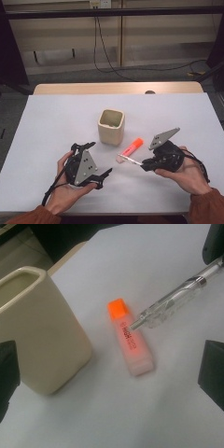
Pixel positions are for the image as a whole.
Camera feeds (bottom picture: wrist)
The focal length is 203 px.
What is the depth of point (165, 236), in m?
0.374
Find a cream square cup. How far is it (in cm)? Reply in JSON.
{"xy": [29, 328], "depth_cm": 16.8}
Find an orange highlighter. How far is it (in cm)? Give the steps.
Position in the image: (130, 336)
Endpoints: (118, 340), (140, 332)
Span in pixels = √((140 − 118)² + (340 − 332)²) = 23 px
True span ≈ 2.4 cm
Depth = focal length × true span / span in pixels = 203 × 2.4 / 23 = 21.2 cm
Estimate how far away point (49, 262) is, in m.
1.848
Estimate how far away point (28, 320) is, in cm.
16.4
